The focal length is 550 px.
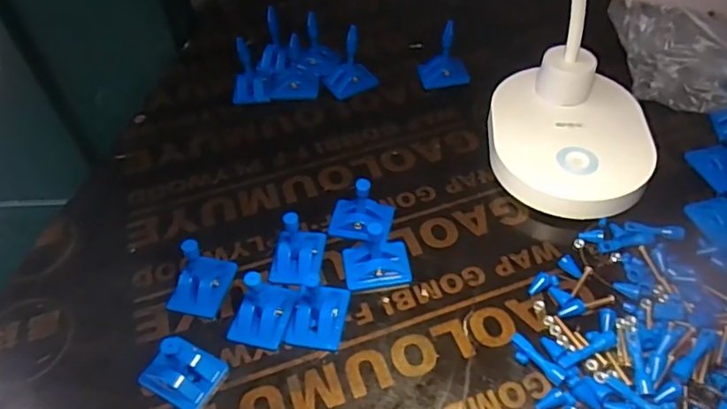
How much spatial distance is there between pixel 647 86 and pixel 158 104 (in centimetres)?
44.9

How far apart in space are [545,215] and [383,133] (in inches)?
6.06

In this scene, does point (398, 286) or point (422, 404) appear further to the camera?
point (398, 286)

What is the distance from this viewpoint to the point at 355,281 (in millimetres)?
370

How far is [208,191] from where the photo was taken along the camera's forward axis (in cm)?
44.2

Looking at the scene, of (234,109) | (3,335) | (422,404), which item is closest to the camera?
(422,404)

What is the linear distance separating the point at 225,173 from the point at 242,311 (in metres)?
0.148

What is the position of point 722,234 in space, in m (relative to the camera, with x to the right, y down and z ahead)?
(0.248, 0.020, 0.380)

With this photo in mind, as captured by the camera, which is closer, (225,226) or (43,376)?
(43,376)

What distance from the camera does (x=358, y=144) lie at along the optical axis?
0.470m

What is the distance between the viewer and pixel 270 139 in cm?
48.2

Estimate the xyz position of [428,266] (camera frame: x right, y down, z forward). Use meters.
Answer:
(0.045, 0.043, 0.381)

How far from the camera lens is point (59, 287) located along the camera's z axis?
15.23 inches

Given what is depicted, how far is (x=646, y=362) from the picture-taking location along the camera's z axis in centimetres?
32.0

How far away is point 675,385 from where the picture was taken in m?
0.313

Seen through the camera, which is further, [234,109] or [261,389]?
[234,109]

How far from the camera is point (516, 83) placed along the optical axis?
0.469m

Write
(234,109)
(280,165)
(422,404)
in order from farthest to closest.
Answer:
(234,109)
(280,165)
(422,404)

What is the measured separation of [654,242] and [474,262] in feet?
0.410

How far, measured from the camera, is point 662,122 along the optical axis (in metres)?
0.474

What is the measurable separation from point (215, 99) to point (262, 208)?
15.1 centimetres

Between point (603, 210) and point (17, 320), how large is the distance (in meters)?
0.410

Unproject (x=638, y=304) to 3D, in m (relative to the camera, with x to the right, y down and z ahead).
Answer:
(0.175, 0.064, 0.351)
